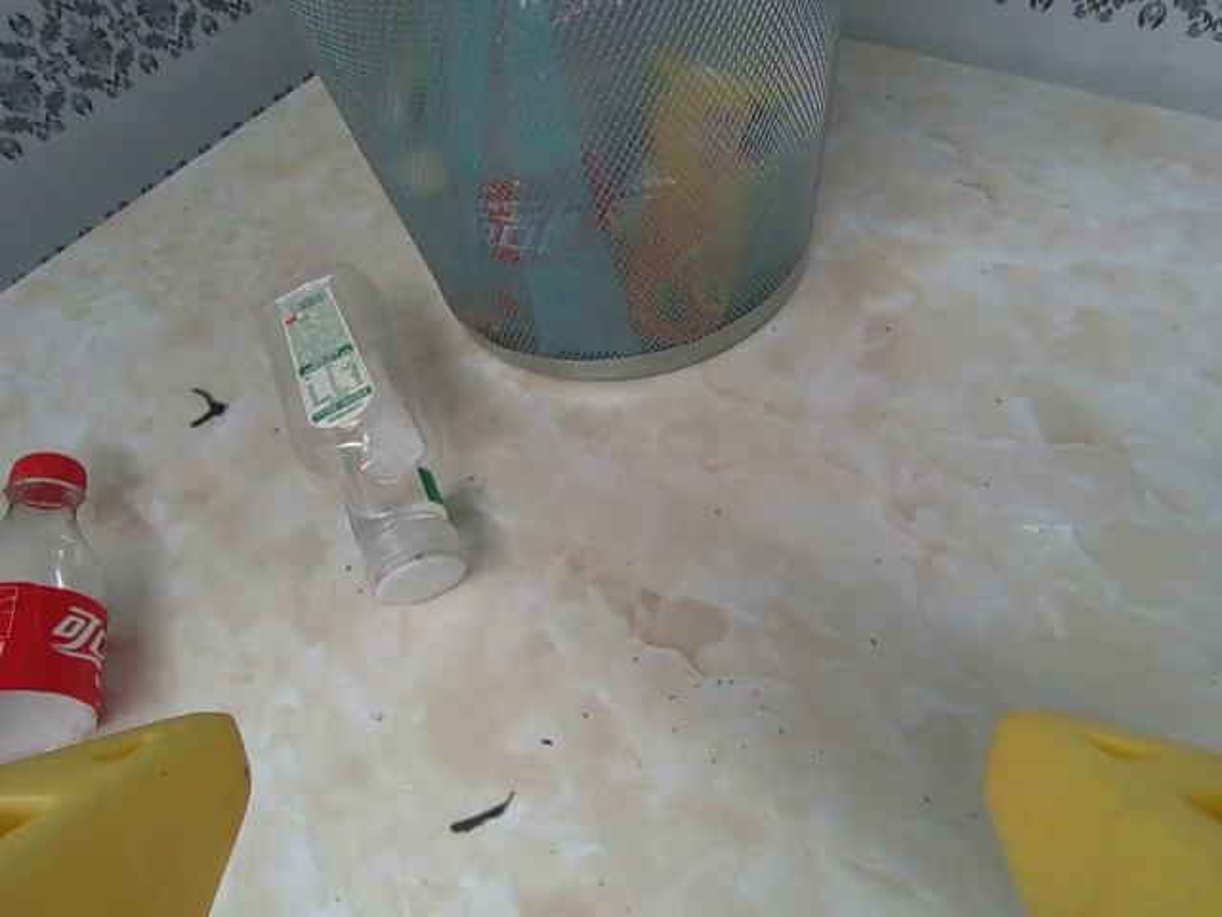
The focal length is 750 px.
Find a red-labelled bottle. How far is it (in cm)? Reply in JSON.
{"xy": [52, 577], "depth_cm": 31.0}
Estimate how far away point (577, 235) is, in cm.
29.8
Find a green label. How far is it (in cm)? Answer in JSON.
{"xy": [333, 373], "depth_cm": 33.1}
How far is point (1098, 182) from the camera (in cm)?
41.3
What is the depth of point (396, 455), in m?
0.329
